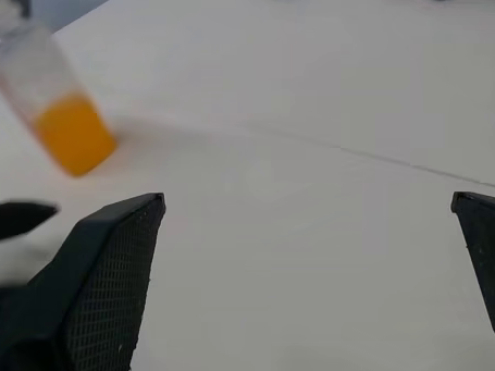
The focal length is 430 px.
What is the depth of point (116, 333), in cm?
7.1
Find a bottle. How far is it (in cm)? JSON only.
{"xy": [41, 96], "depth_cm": 36.0}
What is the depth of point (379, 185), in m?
0.307
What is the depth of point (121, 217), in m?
0.079
